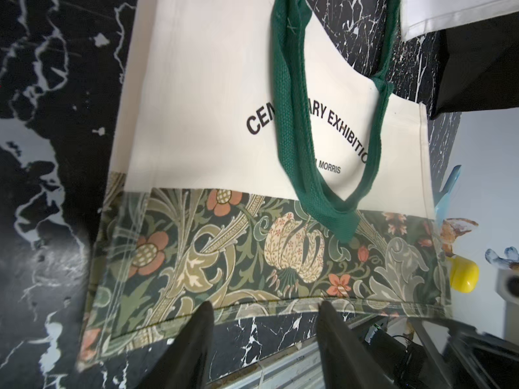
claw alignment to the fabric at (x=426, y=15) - 21.4cm to the right, 15.2cm up
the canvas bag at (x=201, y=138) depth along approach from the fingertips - 8.1cm
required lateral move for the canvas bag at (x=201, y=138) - left
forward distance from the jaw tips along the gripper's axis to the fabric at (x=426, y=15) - 29.5cm
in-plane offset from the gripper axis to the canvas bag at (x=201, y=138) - 4.3cm to the left, 5.1cm up
